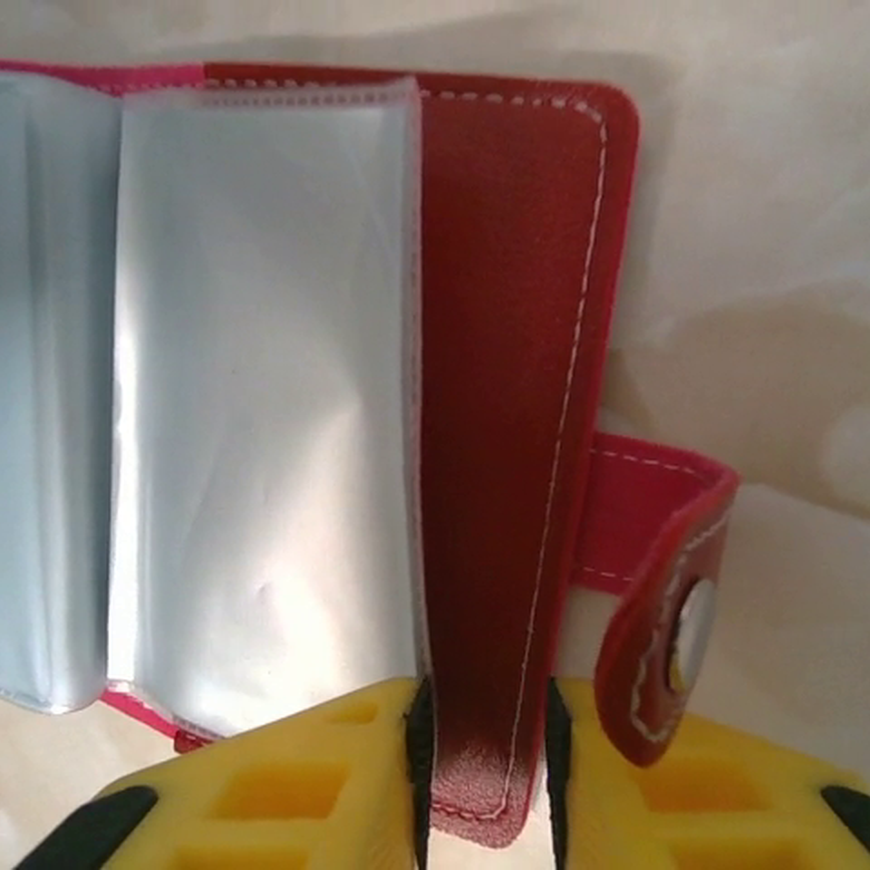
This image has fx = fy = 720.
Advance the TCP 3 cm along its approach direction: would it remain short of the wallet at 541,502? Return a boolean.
False
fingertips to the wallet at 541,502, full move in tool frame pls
Right 0.7 cm / up 2.3 cm / forward 1.4 cm
